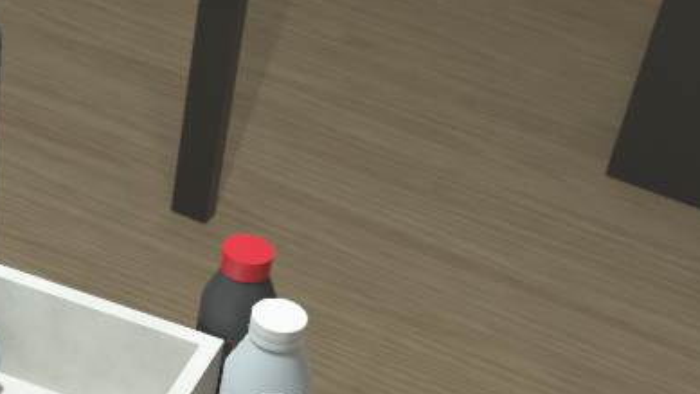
Question: Depth check: which is nearer the camera, point (605, 114) or point (373, 222)? Return JSON.
Answer: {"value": "point (373, 222)"}

Question: Next, the distance between point (472, 144) and point (605, 114). I need it in meters. Return JSON.
Answer: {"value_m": 0.33}

Question: Is point (231, 254) nearer to the point the photo was taken from than point (472, 144)? Return JSON.
Answer: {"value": true}

Question: In this image, which is closer: point (207, 232) or point (306, 89)? Return JSON.
Answer: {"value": "point (207, 232)"}

Question: So how far away from us is point (639, 195) in this picture (meters)? Return JSON.
Answer: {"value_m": 2.63}

